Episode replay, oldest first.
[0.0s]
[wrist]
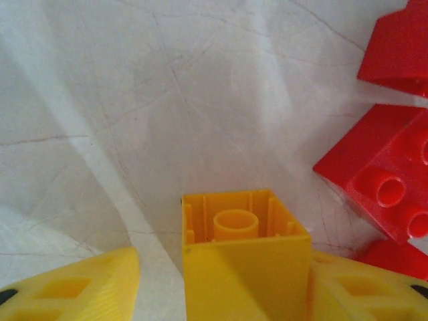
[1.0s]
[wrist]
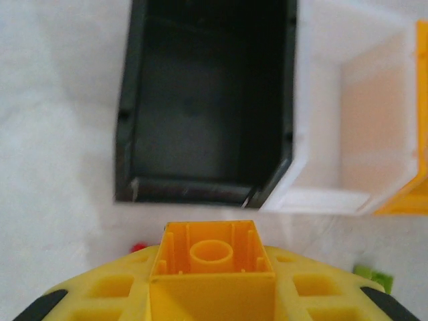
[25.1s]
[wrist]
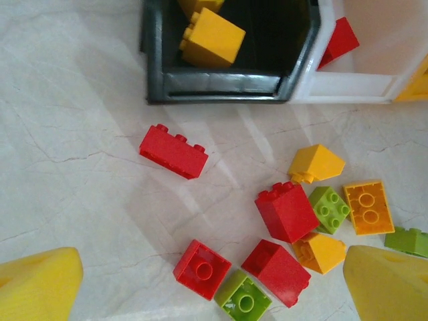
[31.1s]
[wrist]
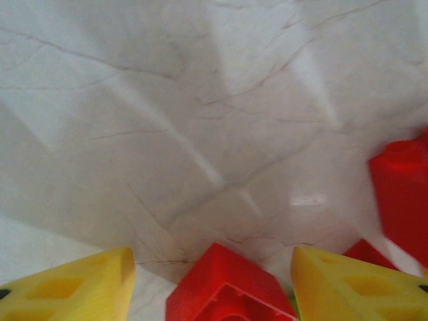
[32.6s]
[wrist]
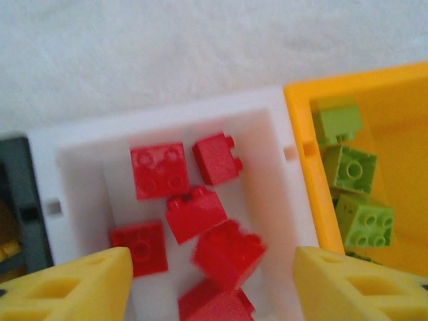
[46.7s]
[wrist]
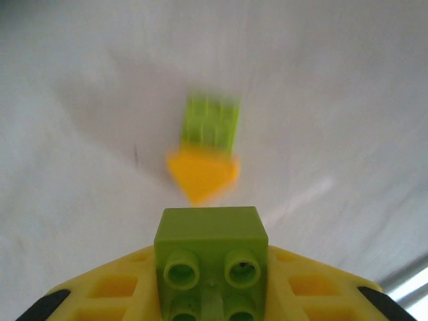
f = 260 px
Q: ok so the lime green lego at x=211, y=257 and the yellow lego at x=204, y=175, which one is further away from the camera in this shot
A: the yellow lego
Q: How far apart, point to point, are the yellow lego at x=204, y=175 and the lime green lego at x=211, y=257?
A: 2.7 in
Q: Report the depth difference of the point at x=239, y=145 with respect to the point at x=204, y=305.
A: 3.8 in
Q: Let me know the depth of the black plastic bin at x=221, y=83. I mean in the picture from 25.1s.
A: 7.8 in
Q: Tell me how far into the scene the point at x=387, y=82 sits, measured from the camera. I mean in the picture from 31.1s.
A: 3.5 in
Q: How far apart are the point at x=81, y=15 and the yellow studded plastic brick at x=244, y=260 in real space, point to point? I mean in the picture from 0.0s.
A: 3.1 in
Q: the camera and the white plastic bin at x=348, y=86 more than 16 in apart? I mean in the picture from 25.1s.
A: nope
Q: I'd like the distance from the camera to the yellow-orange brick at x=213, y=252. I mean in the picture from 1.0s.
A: 3.0 in
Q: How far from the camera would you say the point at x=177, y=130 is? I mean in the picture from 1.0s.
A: 9.5 in
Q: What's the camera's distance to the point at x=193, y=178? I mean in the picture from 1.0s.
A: 9.5 in
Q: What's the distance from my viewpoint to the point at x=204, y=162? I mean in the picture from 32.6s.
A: 6.6 in
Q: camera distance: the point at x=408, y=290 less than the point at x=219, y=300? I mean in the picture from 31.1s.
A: yep
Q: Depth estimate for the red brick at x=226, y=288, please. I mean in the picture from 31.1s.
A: 3.3 in
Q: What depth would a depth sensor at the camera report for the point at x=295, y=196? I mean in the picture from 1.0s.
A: 8.8 in
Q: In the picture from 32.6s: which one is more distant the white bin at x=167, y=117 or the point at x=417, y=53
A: the point at x=417, y=53
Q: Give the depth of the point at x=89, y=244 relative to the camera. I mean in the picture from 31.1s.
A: 3.7 in
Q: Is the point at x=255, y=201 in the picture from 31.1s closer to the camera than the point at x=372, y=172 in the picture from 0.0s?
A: nope
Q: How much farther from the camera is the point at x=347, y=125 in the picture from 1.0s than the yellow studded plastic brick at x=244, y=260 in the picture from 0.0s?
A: 8.7 in
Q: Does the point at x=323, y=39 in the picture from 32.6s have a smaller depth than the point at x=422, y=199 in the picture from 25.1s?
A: yep
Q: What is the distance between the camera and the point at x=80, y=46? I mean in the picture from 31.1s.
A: 2.9 in
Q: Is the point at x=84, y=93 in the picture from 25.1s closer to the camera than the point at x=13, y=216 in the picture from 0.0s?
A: nope
